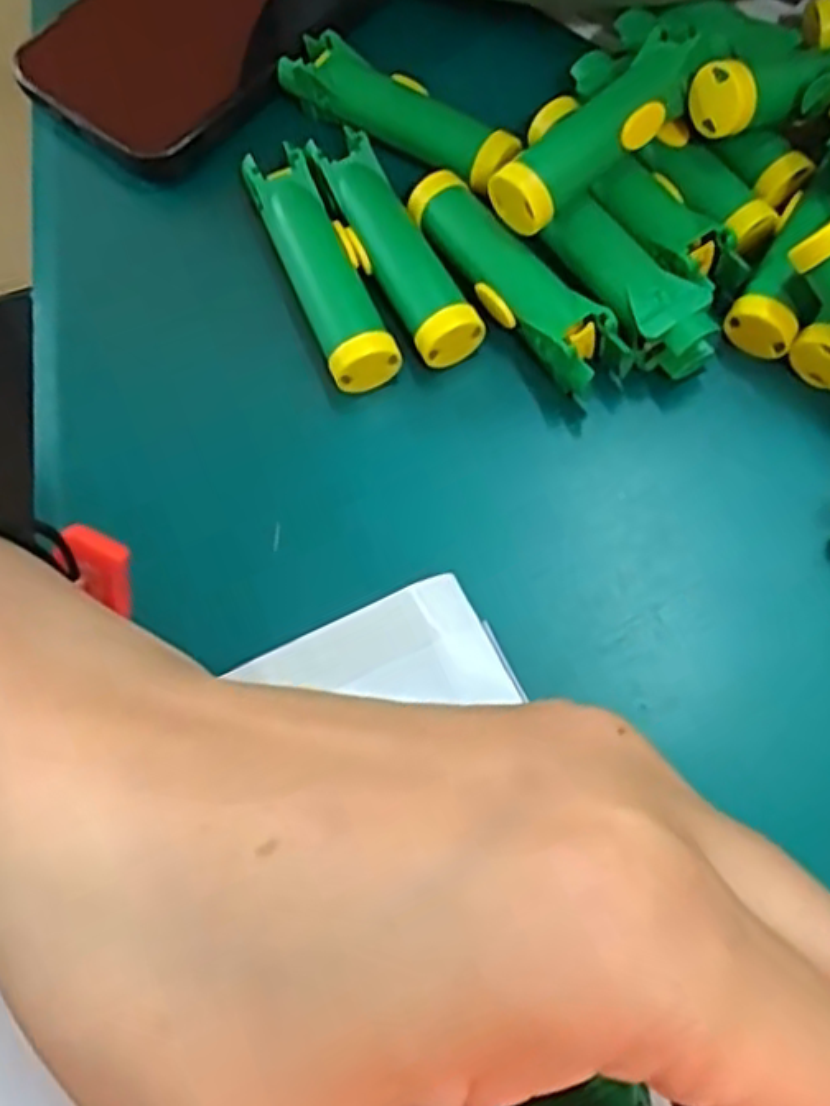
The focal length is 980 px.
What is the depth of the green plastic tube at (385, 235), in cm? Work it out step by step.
Edge pixels: (310, 141), (446, 368)
True size ≈ 7.8 cm
Size in the image = √((446 - 310)² + (368 - 141)²) = 265 px
Depth = focal length × true size / size in the image = 980 × 7.8 / 265 = 28.8 cm
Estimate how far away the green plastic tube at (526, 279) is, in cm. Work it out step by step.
Edge pixels: (427, 174), (623, 373)
True size ≈ 8.0 cm
Size in the image = √((623 - 427)² + (373 - 174)²) = 279 px
Depth = focal length × true size / size in the image = 980 × 8.0 / 279 = 28.1 cm
